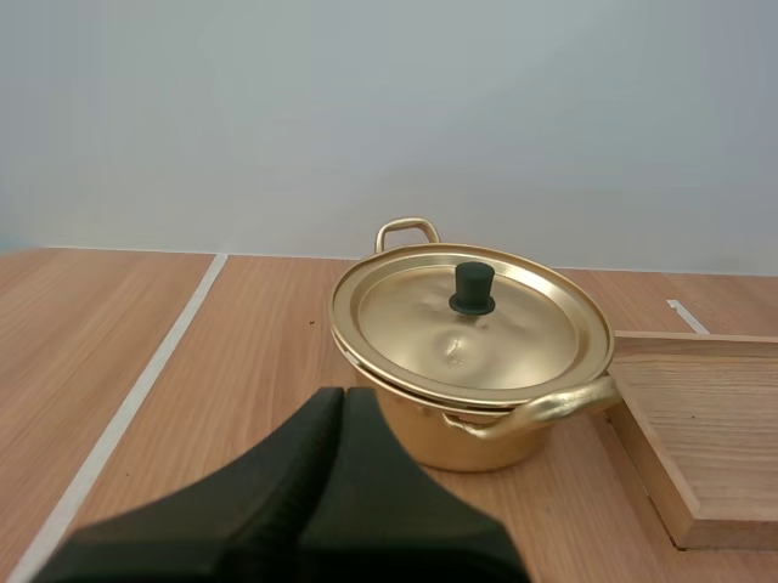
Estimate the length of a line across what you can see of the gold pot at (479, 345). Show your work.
Real size ≈ 18.7 cm
Opposite edges: (398, 220), (544, 442)
Size in the image = √((544 - 398)² + (442 - 220)²) = 266 px
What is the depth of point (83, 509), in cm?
23.9
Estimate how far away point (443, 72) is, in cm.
40.4
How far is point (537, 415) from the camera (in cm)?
20.2
